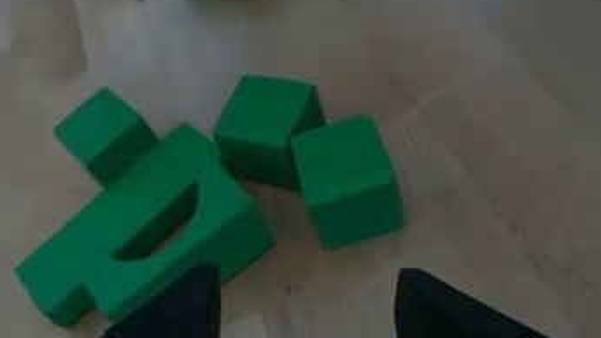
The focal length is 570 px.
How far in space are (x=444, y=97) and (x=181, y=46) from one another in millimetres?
134

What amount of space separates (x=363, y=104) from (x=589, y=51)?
3.44 inches

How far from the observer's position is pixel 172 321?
78 millimetres

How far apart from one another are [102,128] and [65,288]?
0.064m

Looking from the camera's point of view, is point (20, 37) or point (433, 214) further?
point (20, 37)

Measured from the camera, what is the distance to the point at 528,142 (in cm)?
21.2

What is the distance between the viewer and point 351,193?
0.181m

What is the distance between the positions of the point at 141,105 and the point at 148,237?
85 millimetres

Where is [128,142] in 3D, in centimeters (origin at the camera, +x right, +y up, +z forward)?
(-6.8, 1.0, 22.1)

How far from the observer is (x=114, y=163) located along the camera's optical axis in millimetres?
219

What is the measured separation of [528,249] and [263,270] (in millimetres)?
88

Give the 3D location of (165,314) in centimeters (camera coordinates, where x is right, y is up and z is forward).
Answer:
(-2.0, -2.1, 8.1)

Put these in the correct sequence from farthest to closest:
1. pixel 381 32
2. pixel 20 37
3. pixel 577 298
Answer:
pixel 20 37
pixel 381 32
pixel 577 298

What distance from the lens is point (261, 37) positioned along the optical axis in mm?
277

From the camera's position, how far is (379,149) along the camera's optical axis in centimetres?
18.7

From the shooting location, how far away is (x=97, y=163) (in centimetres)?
21.5

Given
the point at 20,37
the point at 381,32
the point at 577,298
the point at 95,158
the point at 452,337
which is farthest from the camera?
the point at 20,37

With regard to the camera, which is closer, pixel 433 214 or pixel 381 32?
pixel 433 214

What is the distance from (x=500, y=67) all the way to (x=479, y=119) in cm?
2.8

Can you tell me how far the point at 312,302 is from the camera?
0.632ft

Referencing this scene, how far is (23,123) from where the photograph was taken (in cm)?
28.1

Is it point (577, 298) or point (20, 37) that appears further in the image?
point (20, 37)

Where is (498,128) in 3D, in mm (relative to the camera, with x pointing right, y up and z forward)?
(72, 15, 218)
